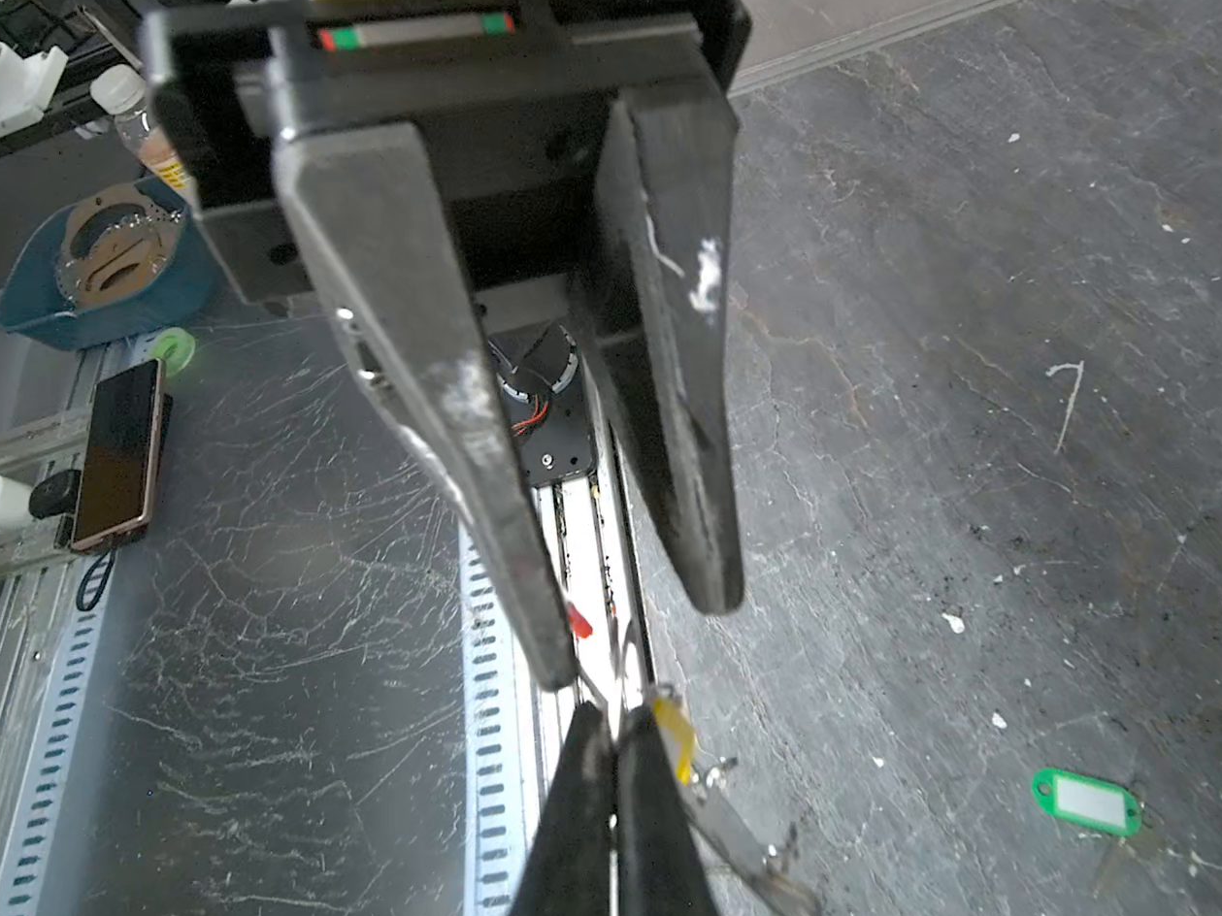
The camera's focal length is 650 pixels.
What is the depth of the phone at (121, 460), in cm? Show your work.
Actual size ≈ 16.0 cm
Opposite edges: (110, 537), (136, 365)
Apparent size = √((136 − 110)² + (537 − 365)²) = 174 px
Distance = focal length × actual size / apparent size = 650 × 16.0 / 174 = 59.8 cm
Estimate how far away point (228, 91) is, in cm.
10.1
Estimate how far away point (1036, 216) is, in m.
0.512
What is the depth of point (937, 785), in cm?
37.1
